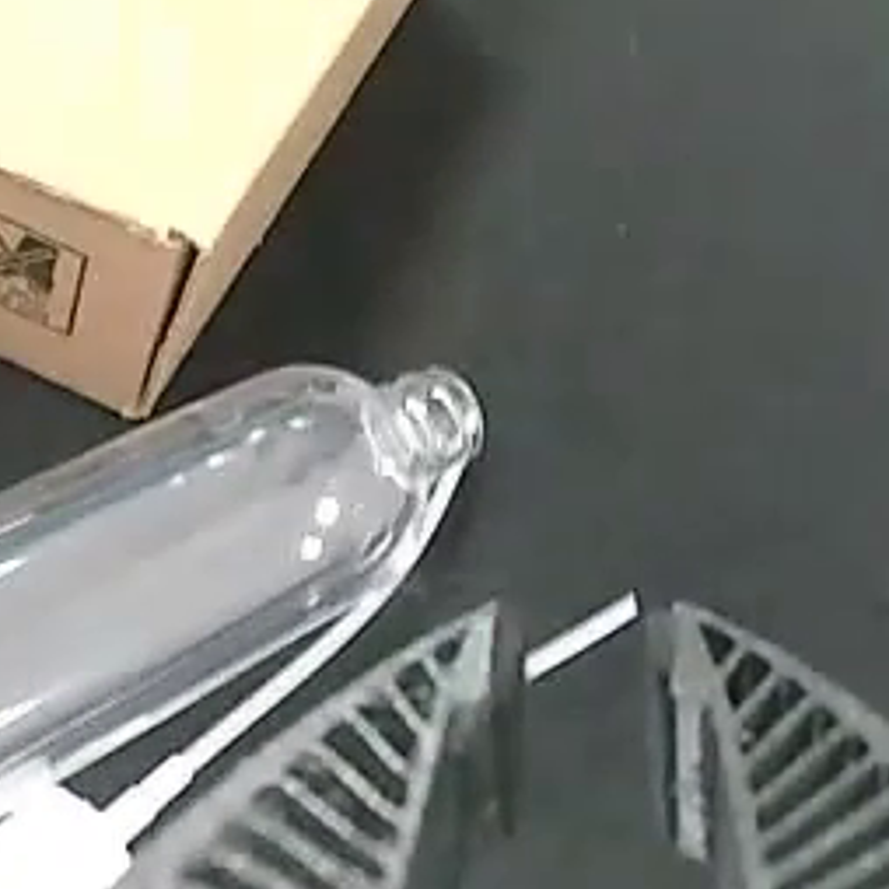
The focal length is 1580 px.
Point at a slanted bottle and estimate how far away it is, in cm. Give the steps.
Location: (141, 568)
Opposite edges: (93, 454), (212, 692)
Apparent span = sqrt((212 - 93)**2 + (692 - 454)**2) = 266 px
Physical span ~ 4.2 cm
Distance from the camera = focal length * physical span / apparent span = 1580 * 4.2 / 266 = 24.9 cm
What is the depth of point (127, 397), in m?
0.278
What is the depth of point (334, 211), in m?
0.327
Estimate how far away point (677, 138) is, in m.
0.381
